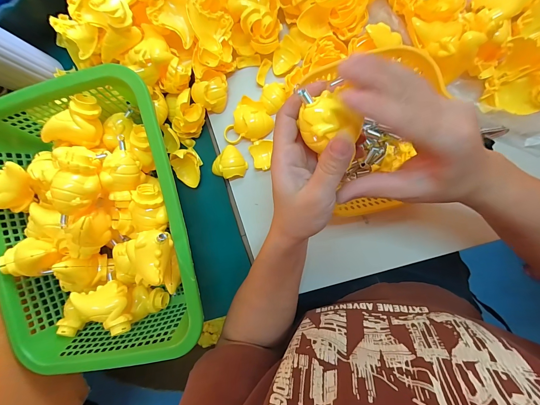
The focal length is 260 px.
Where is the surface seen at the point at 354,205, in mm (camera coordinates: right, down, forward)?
(99, 4, 309)

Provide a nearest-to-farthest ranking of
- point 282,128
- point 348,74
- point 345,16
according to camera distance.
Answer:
1. point 348,74
2. point 282,128
3. point 345,16

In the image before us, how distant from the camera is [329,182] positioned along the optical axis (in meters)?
0.20

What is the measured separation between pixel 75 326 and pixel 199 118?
1.116ft

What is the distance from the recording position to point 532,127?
1.091 feet

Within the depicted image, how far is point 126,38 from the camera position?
0.31m

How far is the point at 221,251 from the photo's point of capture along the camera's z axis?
15.47 inches

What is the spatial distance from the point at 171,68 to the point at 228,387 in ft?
1.22

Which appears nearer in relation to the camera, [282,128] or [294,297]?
[282,128]

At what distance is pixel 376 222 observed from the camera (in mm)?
362

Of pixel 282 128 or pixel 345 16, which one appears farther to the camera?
pixel 345 16

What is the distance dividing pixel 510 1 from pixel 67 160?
509 millimetres

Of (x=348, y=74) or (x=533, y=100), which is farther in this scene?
(x=533, y=100)

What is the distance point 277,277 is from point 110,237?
0.22 meters

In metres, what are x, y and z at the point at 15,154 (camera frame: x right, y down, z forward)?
(-0.362, -0.067, 0.358)

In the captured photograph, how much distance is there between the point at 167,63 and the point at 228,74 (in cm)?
7.7

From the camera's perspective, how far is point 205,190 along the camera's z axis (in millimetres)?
382

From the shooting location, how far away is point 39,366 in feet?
1.08

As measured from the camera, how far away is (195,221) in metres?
0.39

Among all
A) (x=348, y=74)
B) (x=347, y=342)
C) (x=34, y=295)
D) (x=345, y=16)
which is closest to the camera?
(x=348, y=74)

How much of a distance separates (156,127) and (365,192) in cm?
23.4

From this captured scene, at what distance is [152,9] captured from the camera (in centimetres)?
31.0

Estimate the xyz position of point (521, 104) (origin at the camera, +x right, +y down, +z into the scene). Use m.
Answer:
(0.312, -0.122, 0.337)
